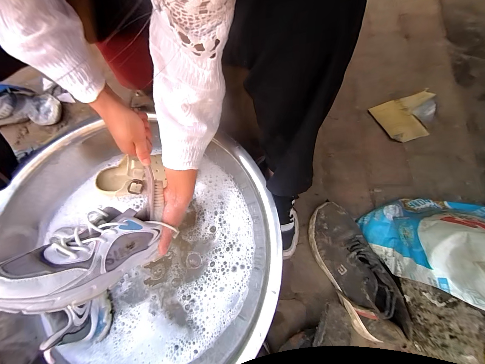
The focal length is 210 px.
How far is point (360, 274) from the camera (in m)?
0.411
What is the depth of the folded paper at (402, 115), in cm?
62.6
